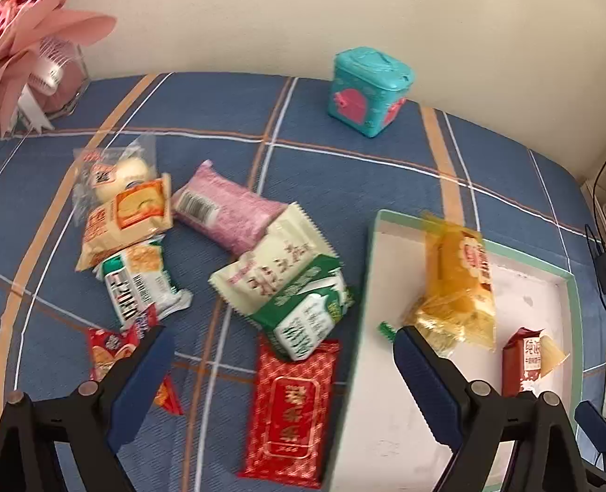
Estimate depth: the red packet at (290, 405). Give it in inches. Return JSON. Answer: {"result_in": 7.0}
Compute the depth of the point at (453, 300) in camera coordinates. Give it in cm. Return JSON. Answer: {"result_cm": 16.9}
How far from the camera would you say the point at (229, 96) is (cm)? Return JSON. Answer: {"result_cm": 33.1}
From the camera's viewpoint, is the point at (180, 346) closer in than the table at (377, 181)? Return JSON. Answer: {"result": true}
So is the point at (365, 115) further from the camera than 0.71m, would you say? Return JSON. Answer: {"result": false}
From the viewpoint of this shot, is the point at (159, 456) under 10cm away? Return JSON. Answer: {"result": false}
